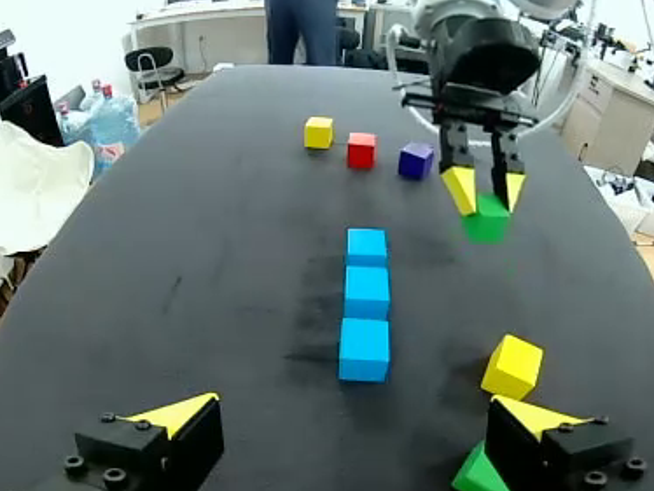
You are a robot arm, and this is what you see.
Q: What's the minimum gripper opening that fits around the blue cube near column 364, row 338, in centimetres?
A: 3.0 cm.
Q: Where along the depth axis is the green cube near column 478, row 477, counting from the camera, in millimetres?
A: 166 mm.
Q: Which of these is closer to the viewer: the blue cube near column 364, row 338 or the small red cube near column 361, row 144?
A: The blue cube.
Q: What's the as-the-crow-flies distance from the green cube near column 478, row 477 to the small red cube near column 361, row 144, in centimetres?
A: 34.8 cm.
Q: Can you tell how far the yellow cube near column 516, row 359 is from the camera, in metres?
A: 0.220 m.
